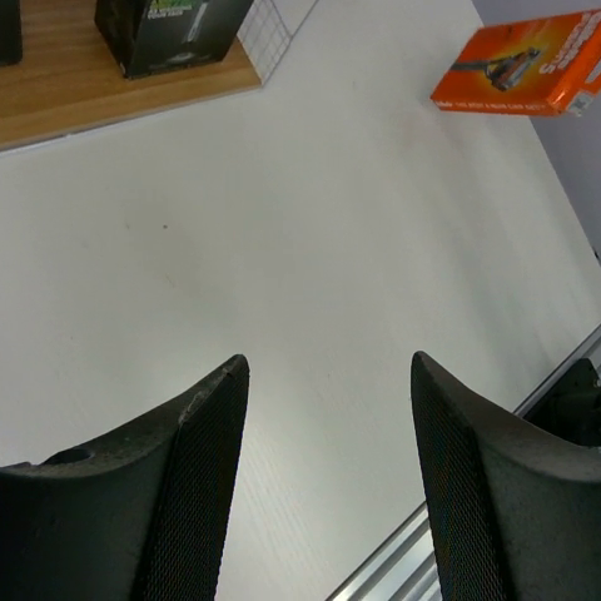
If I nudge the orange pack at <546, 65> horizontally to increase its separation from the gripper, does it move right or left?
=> right
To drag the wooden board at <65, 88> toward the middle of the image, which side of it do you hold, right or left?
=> right
